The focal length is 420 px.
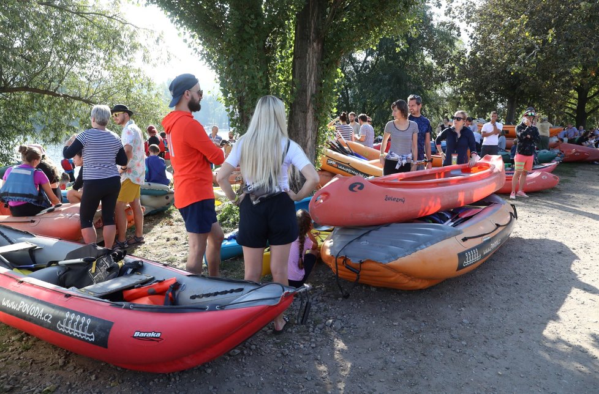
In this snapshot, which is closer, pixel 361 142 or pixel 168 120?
pixel 168 120

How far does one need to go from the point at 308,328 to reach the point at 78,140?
3000mm

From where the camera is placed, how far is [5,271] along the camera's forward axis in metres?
3.41

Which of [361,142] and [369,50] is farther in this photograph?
[369,50]

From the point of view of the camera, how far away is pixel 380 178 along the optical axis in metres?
5.11

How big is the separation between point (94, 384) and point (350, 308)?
7.10 ft

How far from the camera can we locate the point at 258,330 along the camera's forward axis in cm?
282

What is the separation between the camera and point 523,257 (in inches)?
201

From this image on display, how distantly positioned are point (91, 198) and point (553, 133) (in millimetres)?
17603

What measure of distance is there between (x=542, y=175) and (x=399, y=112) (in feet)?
17.3

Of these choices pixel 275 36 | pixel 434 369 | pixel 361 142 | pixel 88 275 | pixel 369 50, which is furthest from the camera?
pixel 369 50

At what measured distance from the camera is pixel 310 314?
3852mm

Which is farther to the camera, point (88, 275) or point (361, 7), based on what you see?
point (361, 7)

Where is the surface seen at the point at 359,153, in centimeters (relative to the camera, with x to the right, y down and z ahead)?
(154, -113, 1088)

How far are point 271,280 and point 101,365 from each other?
1.87 metres

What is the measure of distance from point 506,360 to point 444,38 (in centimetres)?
2236

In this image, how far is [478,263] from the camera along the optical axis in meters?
4.27

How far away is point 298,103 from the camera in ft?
20.3

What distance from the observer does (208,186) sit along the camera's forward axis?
3598 millimetres

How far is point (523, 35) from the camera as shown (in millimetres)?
12578

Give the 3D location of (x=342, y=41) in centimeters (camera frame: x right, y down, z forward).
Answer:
(63, -225, 612)

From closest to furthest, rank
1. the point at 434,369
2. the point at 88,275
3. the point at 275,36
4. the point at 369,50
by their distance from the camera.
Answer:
the point at 434,369
the point at 88,275
the point at 275,36
the point at 369,50

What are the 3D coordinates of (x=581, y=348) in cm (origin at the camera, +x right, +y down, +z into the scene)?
(218, 117, 327)
